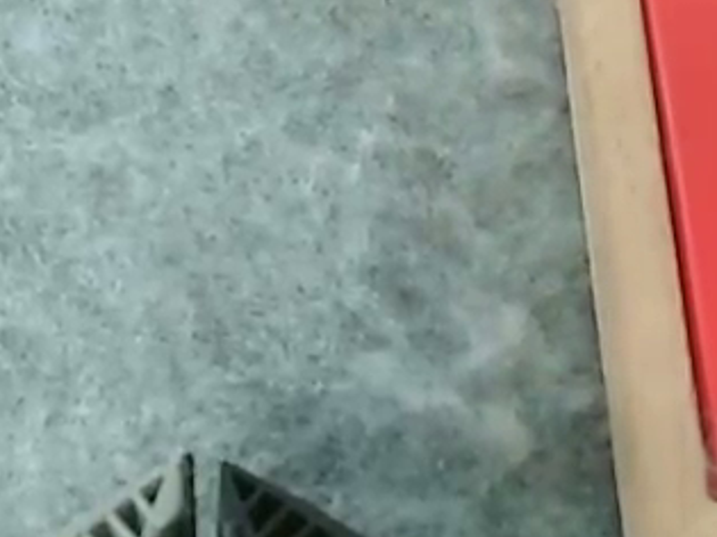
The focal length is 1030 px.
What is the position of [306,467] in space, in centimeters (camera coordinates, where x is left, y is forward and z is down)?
(0.7, 13.6, 2.7)

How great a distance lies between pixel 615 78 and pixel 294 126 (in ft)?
0.15

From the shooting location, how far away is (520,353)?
140mm

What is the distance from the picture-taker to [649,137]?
143 mm

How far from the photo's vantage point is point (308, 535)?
109mm

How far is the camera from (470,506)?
0.13 metres

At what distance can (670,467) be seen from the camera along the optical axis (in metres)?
0.13

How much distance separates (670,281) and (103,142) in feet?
0.27

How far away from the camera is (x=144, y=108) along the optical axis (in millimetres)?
151

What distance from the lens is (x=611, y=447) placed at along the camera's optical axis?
136 millimetres

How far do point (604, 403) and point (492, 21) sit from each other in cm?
5.8

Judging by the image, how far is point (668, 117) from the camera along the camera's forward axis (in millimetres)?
143

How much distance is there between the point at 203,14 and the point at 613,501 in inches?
3.57

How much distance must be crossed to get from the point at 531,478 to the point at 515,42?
6.3cm

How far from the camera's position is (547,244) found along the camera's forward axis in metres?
0.14

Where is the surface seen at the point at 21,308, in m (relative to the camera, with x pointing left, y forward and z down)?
(0.047, 0.142, 0.006)

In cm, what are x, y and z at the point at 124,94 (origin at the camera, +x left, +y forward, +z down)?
(3.4, 15.2, -2.5)
